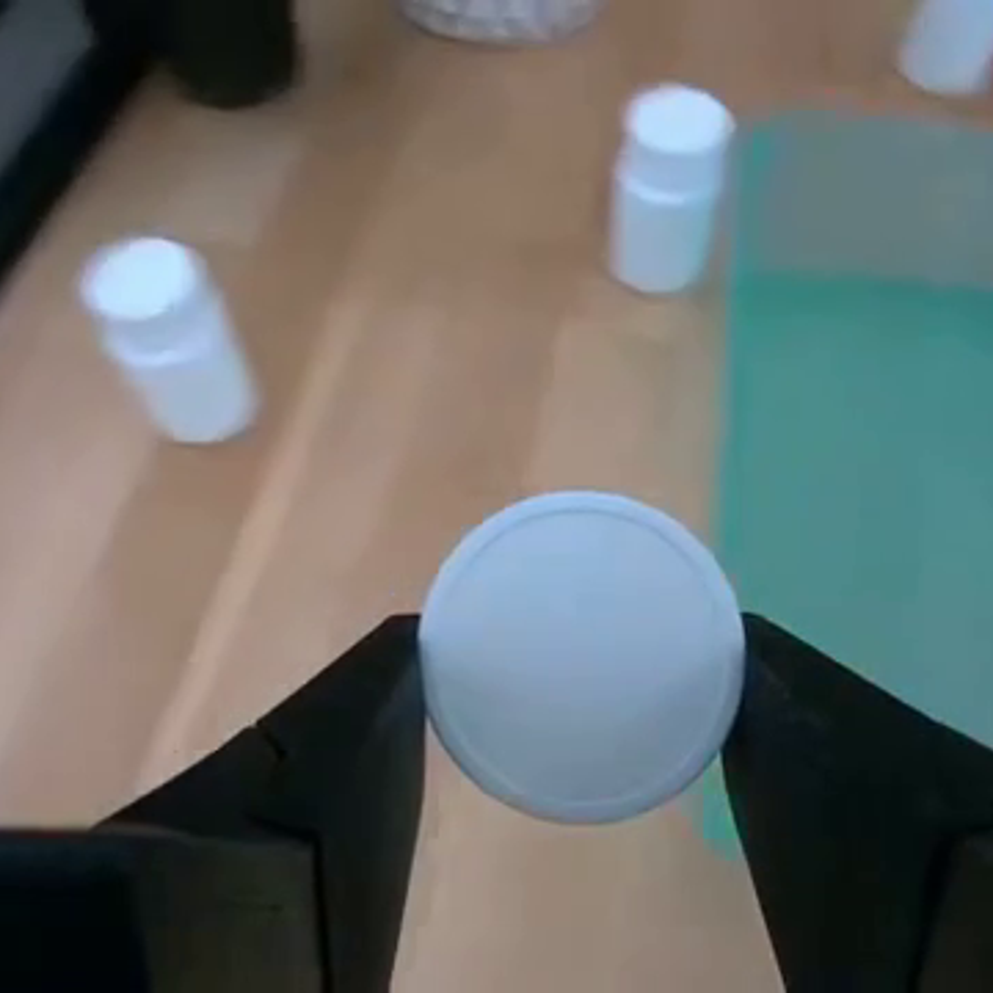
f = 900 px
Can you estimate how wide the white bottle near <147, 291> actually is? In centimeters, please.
approx. 4.0 cm
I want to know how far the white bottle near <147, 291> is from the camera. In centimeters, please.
approx. 28.9 cm
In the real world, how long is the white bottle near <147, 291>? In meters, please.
approx. 0.077 m
